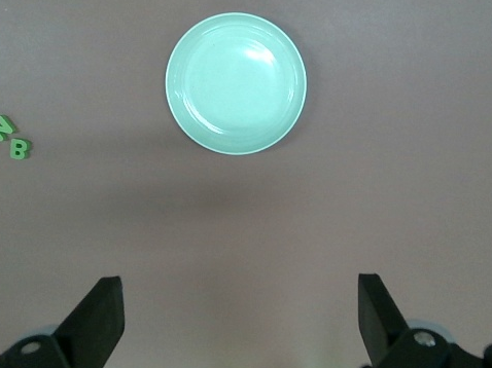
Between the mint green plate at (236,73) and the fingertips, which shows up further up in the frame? The mint green plate at (236,73)
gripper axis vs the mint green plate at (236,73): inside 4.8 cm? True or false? False
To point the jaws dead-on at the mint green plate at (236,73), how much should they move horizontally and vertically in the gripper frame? 3.0 cm to the left / 10.3 cm up
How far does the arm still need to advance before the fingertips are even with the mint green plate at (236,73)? About 42.9 cm
